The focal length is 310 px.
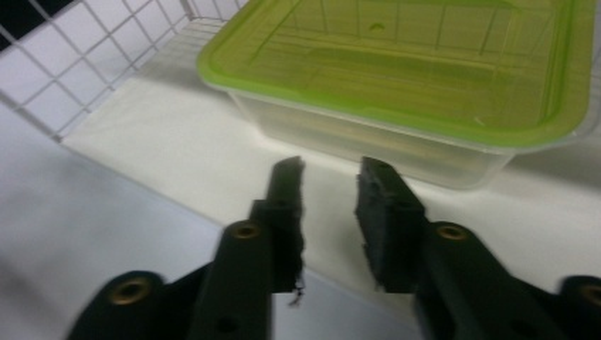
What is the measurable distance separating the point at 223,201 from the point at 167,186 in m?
0.04

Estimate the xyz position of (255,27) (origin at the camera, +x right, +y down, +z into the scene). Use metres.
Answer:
(-0.024, -0.077, 0.167)

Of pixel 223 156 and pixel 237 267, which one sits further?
pixel 223 156

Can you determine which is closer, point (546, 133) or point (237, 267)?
point (237, 267)

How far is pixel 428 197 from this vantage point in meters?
0.14

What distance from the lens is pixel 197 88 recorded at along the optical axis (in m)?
0.22

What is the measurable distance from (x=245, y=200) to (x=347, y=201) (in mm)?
52

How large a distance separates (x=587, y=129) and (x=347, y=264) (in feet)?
0.42

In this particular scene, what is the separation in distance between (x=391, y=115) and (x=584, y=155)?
100 mm

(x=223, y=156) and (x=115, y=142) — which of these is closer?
(x=223, y=156)

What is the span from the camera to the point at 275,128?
16.8cm

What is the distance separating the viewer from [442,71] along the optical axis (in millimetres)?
182

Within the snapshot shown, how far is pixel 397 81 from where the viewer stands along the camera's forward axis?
185 mm

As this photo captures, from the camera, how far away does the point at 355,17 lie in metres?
0.21

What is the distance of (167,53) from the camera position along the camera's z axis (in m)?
0.26

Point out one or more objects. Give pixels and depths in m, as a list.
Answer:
- container (418, 78): 0.183 m

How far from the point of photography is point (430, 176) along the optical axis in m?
0.14

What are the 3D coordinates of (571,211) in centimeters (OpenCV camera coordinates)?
(11.0, 1.7, 12.3)
